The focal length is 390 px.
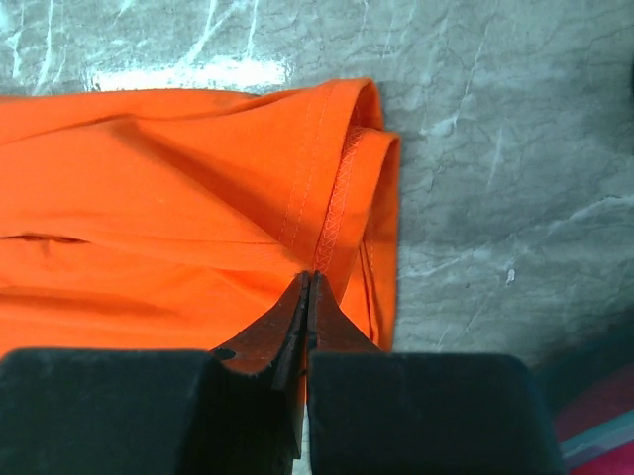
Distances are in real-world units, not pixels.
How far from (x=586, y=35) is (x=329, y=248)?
0.138m

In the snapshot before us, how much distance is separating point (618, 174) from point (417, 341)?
126mm

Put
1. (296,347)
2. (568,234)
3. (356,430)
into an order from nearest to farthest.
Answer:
1. (356,430)
2. (296,347)
3. (568,234)

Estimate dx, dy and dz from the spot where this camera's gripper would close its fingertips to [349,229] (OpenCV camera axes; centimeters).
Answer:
(1.6, -2.1, 2.1)

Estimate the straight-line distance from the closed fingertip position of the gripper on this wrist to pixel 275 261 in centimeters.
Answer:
3.1

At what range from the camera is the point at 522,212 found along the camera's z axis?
18.5 centimetres

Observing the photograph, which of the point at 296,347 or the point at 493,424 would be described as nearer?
the point at 493,424

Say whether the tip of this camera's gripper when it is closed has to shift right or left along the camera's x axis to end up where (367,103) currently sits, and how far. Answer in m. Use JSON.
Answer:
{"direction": "right", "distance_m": 0.024}

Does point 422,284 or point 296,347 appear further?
point 422,284

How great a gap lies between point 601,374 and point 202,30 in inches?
10.19

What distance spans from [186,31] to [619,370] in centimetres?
26.5

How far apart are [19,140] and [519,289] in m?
0.259

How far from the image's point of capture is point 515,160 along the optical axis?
7.01 inches

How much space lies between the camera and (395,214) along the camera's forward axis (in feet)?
0.619

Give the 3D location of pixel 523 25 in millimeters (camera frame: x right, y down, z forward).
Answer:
(82, -87, 160)

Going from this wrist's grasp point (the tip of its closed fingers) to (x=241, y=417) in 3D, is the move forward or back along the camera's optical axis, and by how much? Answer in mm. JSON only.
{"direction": "back", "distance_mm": 101}

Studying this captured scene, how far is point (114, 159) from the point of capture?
0.176 metres

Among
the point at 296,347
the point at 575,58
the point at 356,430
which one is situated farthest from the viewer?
the point at 575,58

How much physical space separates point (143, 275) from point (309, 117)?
12.5cm

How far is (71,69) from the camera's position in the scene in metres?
0.189

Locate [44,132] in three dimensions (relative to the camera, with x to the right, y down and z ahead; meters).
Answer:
(-0.135, -0.050, 0.185)

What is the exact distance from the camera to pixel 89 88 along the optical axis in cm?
19.1

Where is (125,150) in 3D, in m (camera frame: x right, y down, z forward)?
(-0.090, -0.038, 0.174)

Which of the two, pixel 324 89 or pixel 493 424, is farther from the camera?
pixel 324 89

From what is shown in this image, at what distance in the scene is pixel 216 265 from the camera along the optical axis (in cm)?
18.0

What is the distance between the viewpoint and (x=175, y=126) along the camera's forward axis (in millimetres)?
176

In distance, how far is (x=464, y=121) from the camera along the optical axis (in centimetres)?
17.5
